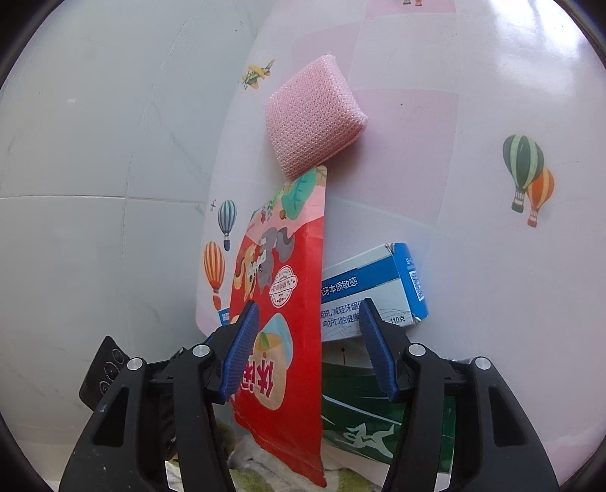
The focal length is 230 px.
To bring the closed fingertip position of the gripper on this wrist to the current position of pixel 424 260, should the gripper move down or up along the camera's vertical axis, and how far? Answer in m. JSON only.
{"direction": "up", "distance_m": 0.029}

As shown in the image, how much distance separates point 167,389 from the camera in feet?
0.194

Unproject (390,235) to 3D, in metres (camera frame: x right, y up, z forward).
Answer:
(0.051, 0.009, 0.143)

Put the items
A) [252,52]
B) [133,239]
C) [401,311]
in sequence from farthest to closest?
[133,239] → [252,52] → [401,311]

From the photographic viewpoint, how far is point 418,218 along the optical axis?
13.0cm

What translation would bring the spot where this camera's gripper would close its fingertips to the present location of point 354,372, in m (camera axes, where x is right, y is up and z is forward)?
(0.032, -0.057, 0.029)

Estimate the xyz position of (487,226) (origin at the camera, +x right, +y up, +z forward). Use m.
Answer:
(0.099, 0.013, 0.103)

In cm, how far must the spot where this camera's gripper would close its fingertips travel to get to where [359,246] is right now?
5.7

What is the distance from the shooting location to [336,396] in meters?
0.167

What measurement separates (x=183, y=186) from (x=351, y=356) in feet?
1.062

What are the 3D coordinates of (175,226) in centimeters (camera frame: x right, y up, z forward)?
(-21.6, 3.6, 32.7)

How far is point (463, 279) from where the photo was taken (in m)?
0.113

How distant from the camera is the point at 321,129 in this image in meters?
0.139

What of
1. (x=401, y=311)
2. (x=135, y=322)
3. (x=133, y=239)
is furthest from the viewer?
(x=135, y=322)

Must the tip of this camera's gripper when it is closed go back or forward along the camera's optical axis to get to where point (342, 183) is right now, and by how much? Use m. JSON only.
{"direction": "forward", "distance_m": 0.034}

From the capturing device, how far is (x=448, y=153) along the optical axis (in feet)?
0.375

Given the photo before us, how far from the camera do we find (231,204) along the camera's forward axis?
0.256 m

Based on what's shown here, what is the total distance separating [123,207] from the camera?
9.87 inches

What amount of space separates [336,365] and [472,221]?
0.142 m

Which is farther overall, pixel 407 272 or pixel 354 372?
pixel 354 372

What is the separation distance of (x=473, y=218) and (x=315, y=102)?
12.7cm

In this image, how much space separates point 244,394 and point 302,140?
7.55 inches

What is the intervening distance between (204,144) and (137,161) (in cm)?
10.8

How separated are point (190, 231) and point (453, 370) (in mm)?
385

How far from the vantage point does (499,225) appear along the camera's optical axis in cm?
9.8

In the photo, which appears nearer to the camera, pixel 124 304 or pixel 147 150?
pixel 147 150

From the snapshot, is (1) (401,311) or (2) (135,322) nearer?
(1) (401,311)
